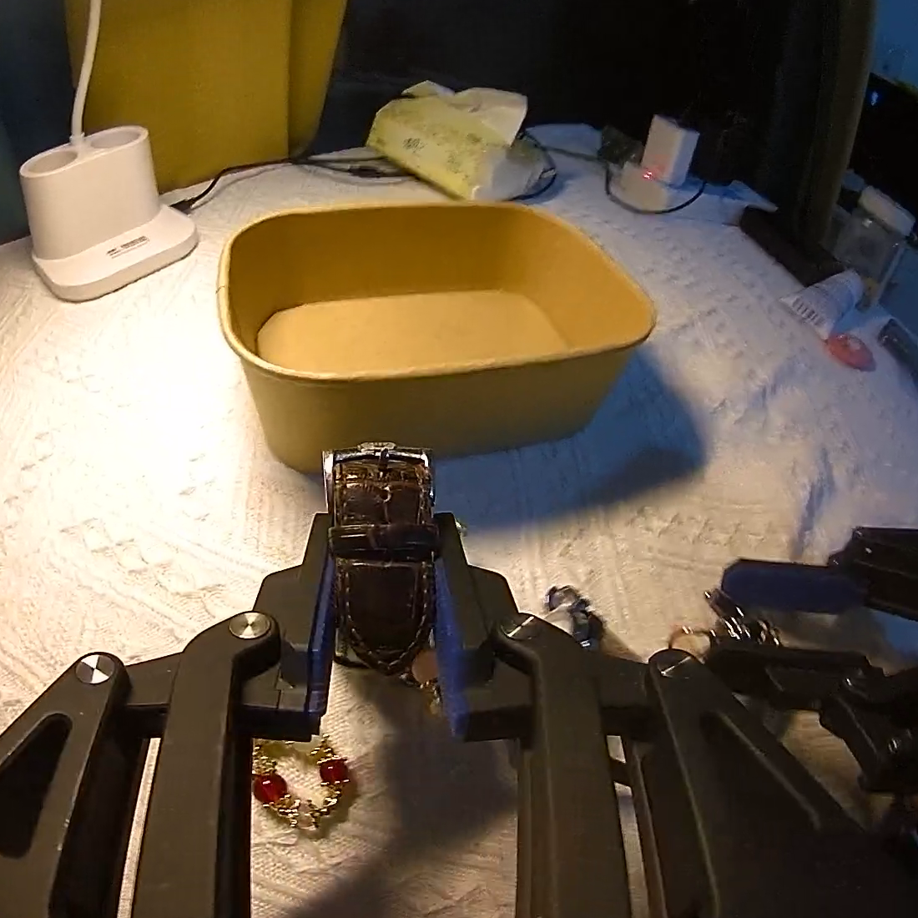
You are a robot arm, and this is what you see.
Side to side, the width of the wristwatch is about 2.1cm.
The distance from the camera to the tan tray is 24.8cm.
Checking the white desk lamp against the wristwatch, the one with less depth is the wristwatch.
